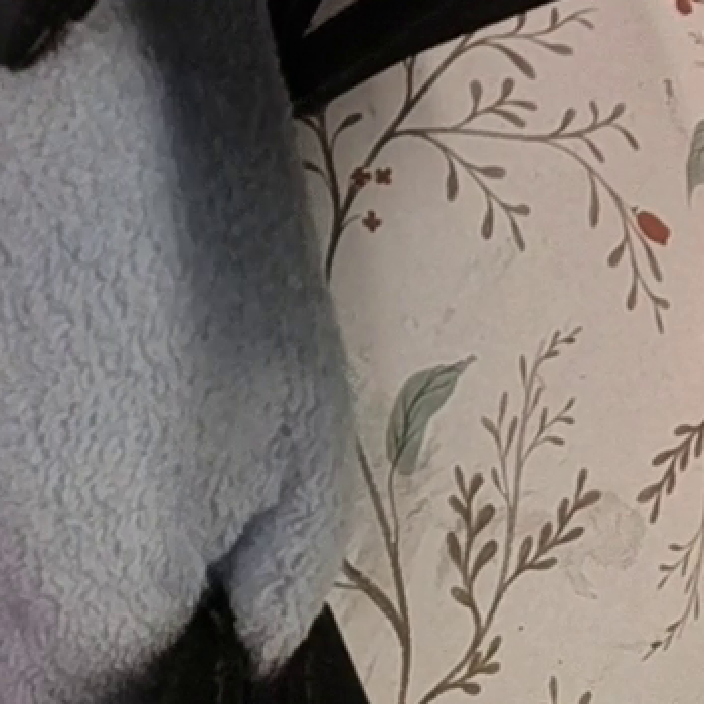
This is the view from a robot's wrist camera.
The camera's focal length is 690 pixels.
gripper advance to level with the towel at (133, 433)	11mm
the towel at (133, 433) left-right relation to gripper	left
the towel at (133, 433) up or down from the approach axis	up
